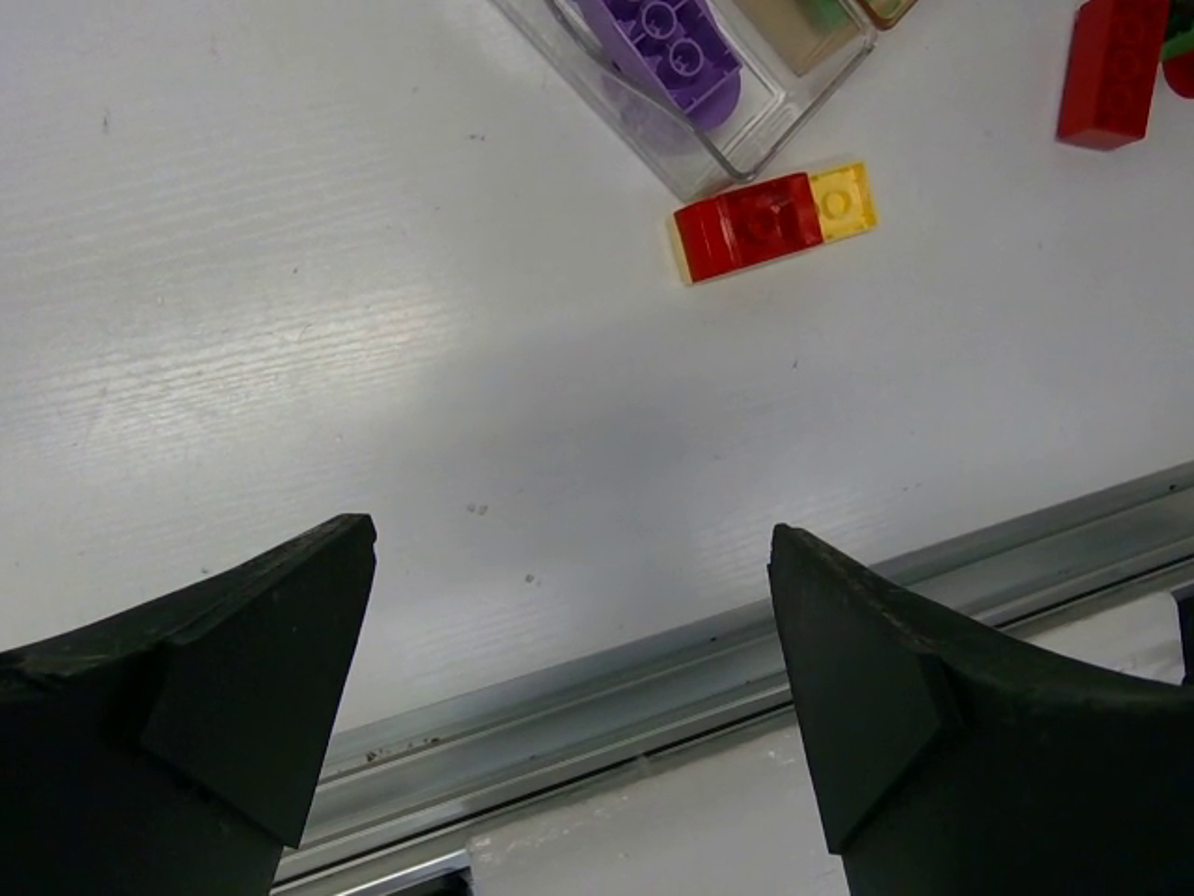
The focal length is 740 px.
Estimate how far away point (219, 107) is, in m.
0.290
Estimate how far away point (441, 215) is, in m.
0.312
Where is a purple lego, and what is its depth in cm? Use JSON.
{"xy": [665, 45], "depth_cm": 27.0}
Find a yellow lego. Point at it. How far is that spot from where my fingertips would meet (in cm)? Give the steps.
Where the fingertips would meet: at (567, 537), depth ≈ 14.9 cm
Yellow lego: at (847, 213), depth ≈ 33.9 cm
Forward = object depth − fingertip depth = 33.9 − 14.9 = 19.0 cm
Right of the fingertips ≈ 12.3 cm
Down from the fingertips ≈ -12.9 cm
Straight-line distance = √(forward² + right² + down²) = √(19.0² + 12.3² + (-12.9)²) = 26.1 cm
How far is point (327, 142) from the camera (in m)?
0.299
